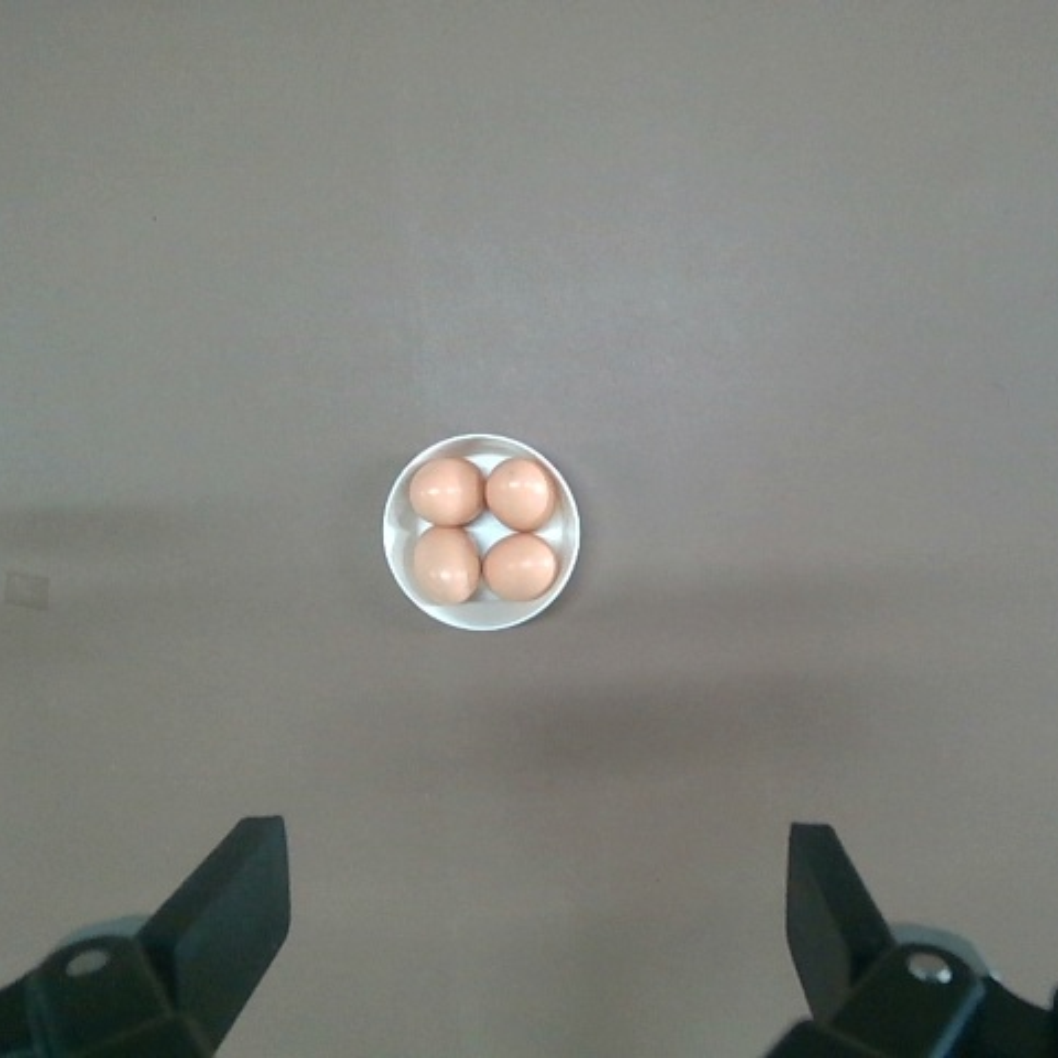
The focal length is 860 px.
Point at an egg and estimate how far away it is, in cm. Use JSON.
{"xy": [448, 486], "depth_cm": 50.7}
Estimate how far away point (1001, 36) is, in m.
0.521
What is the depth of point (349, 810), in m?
0.583
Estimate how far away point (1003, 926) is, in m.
0.582
